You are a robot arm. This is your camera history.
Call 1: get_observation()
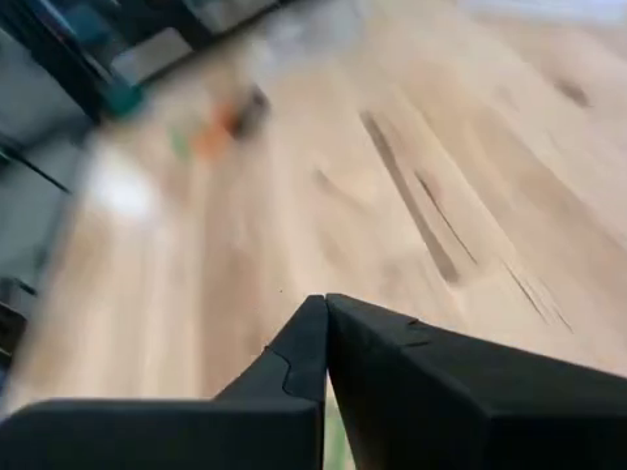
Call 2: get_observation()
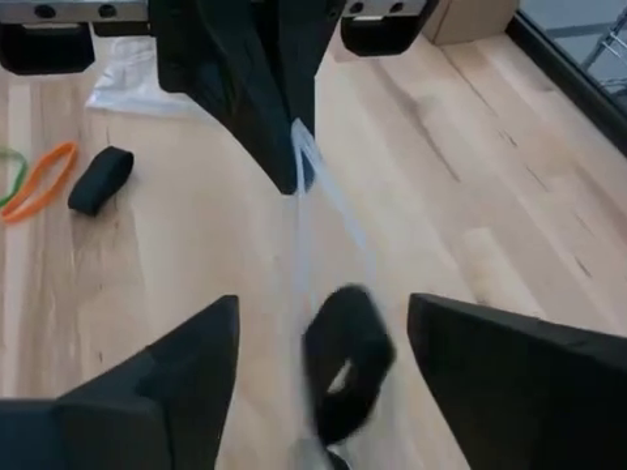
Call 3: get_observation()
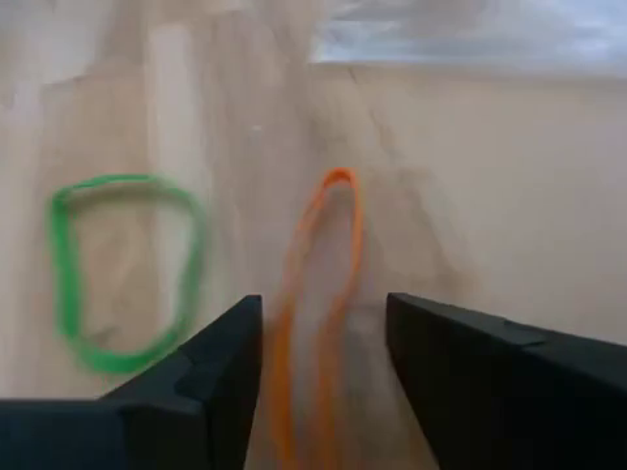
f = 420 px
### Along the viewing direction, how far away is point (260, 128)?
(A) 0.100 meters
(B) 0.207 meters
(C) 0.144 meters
C

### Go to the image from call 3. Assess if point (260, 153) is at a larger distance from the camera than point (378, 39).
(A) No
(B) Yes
A

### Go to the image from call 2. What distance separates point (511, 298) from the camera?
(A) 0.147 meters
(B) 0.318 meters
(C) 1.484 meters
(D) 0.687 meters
B

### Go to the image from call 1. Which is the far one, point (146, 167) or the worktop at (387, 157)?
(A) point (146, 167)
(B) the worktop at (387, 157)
A

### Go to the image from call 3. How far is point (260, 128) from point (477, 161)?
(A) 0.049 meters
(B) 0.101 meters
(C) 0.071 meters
C

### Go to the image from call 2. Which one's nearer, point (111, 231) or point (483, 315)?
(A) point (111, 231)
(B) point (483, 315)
B

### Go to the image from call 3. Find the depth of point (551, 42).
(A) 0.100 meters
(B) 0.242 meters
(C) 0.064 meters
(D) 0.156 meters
D

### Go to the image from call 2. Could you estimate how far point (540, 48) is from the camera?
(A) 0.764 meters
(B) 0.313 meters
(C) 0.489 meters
C

